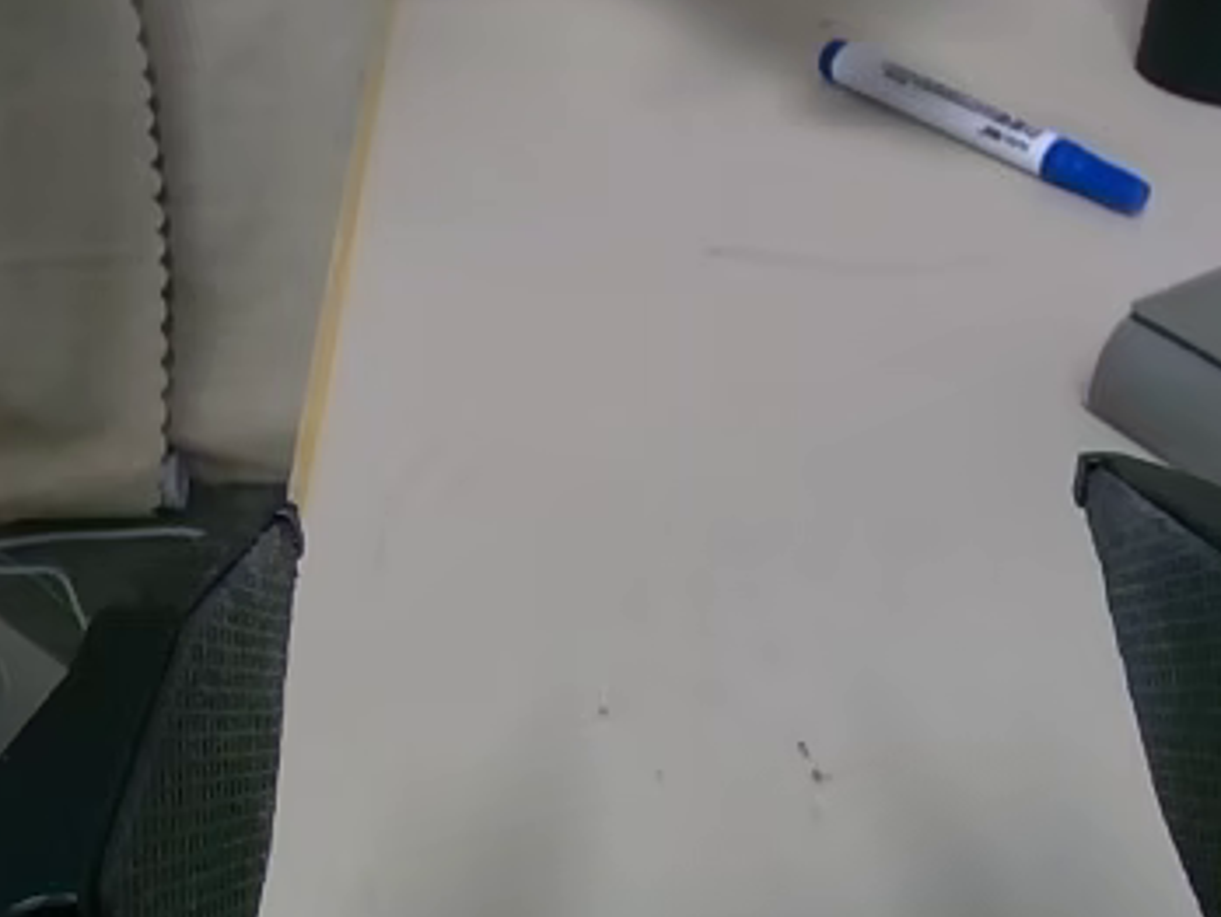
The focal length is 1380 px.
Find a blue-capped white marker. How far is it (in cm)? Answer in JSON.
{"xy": [855, 68], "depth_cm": 45.9}
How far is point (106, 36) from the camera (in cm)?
115.9
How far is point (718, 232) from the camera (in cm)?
37.7
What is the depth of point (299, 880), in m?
0.203
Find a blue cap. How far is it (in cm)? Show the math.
Pixel: (1072, 166)
Opposite edges: (1046, 155), (1146, 205)
Size in pixels = sqrt((1146 - 1046)**2 + (205 - 155)**2) = 112 px
Real size ~ 3.3 cm
Distance = focal length * real size / size in pixels = 1380 * 3.3 / 112 = 40.7 cm
